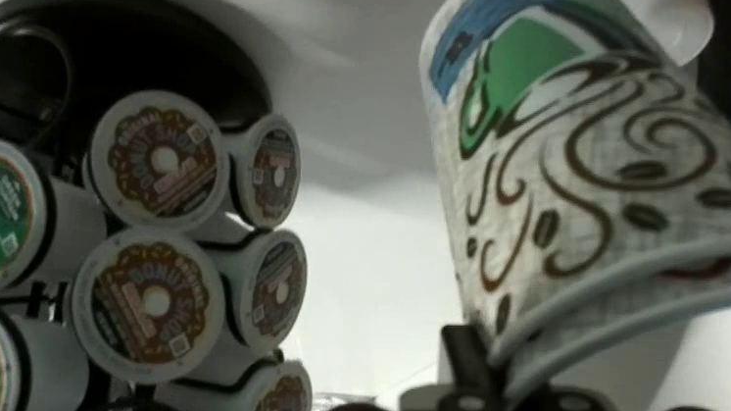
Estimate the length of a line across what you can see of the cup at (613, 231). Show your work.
Actual size ~ 7.1 cm
Endpoints: (488, 348), (728, 125)
Size in pixels = sqrt((728 - 488)**2 + (348 - 125)**2) = 328 px
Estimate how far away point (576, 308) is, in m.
0.136
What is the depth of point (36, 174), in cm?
23.4
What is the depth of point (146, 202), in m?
0.257
